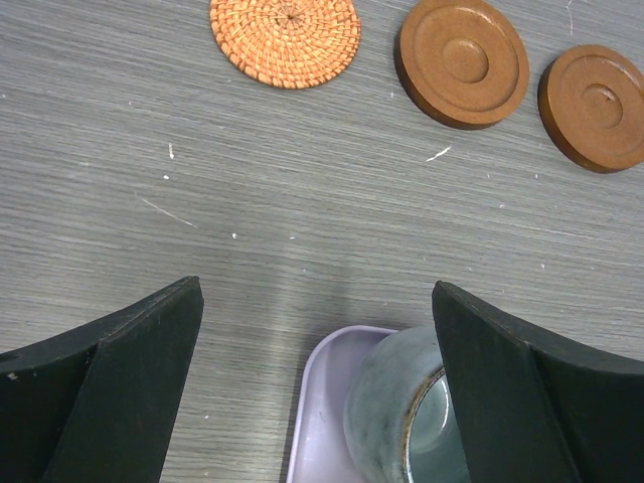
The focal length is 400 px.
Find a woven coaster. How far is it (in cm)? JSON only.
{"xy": [292, 44], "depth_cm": 27.4}
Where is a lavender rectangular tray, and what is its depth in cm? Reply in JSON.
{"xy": [320, 460], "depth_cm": 23.0}
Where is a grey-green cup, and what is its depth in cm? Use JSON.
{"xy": [400, 430], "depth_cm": 16.1}
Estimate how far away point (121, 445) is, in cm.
8.9
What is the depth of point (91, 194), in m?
0.23
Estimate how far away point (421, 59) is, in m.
0.29
